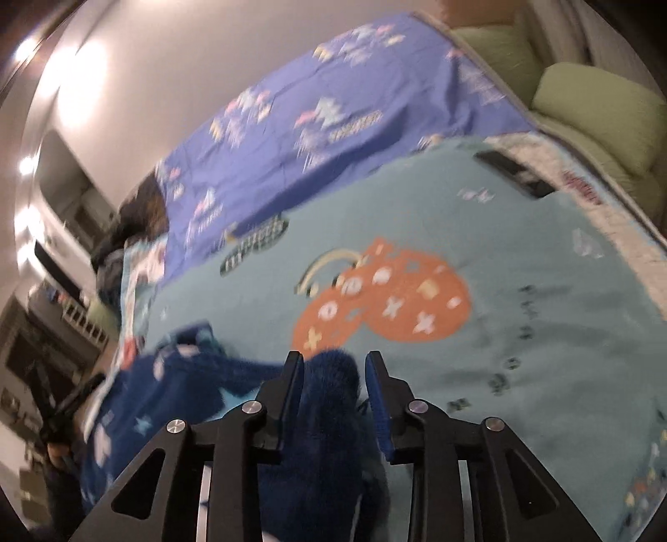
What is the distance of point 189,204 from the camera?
101.7 cm

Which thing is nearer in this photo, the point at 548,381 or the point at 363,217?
the point at 548,381

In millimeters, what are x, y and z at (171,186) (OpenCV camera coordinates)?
(-854, -552, 1054)

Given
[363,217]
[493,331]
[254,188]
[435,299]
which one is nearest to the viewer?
[493,331]

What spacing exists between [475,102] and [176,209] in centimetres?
133.6

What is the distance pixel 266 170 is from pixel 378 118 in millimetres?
388

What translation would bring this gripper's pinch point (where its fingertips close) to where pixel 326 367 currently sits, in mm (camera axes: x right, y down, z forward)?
(-7, 7, 15)

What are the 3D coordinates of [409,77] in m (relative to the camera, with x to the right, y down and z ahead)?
(0.237, -0.701, 0.592)

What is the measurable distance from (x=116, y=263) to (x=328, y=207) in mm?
1302

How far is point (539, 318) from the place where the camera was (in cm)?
14.1

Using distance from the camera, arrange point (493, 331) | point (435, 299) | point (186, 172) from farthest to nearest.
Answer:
point (186, 172)
point (435, 299)
point (493, 331)

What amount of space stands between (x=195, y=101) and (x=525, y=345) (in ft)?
4.956

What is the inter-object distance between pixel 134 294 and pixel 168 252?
270mm

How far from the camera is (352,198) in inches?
15.73

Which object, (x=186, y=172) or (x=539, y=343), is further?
(x=186, y=172)

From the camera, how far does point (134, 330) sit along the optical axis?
0.856 m

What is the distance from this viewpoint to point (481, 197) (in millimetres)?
269

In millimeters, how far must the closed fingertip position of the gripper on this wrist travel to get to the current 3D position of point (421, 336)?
72

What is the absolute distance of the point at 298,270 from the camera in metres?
0.303

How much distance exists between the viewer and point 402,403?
0.080 m

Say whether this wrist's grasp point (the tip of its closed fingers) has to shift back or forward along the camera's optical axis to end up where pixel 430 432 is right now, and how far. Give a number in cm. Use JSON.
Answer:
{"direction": "back", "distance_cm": 6.6}

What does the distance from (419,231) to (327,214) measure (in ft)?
0.567

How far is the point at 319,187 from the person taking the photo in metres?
0.639

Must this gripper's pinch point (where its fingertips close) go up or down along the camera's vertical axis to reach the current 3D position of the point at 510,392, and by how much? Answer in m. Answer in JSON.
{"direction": "down", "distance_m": 0.023}

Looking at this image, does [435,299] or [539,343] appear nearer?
[539,343]

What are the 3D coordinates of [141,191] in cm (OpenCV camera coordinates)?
(-110.5, -57.3, 106.9)

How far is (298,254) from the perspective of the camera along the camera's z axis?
0.331 meters
